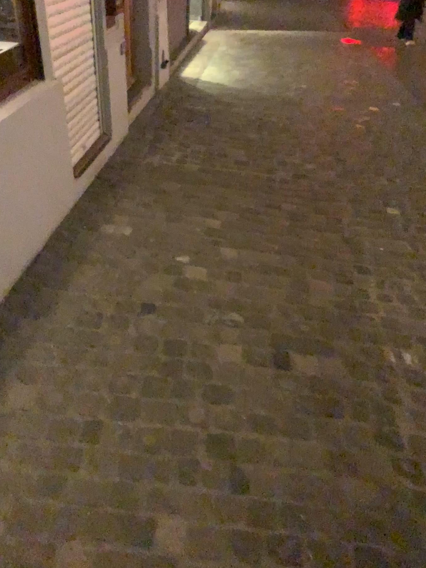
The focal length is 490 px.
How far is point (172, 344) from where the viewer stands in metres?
1.88

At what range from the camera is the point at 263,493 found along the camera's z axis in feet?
4.62

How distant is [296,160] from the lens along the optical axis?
3.67m

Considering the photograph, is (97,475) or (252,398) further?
(252,398)

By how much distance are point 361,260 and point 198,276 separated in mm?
885

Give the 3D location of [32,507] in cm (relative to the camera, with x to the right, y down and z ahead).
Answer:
(-48, 59, 131)

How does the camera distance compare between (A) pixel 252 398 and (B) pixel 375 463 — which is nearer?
(B) pixel 375 463

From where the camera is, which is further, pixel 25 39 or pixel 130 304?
pixel 25 39

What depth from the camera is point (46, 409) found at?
157 cm

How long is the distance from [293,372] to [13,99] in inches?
60.9

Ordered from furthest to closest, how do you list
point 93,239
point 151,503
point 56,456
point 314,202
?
1. point 314,202
2. point 93,239
3. point 56,456
4. point 151,503

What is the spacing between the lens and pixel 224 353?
73.6 inches

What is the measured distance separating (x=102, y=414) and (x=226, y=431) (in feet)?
1.30

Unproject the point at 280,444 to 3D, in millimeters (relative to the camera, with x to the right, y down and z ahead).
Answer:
(210, 506, 1556)

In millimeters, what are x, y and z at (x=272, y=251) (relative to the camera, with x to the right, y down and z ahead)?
(311, -170, 2545)

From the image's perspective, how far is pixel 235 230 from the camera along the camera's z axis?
2.70 m

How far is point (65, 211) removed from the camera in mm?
2594

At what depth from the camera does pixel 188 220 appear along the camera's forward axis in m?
2.73

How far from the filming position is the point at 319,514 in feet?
4.50

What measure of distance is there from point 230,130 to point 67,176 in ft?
6.28

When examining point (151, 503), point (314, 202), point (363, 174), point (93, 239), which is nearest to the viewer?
point (151, 503)

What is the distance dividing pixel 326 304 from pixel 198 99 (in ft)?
10.8

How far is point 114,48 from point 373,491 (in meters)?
3.04
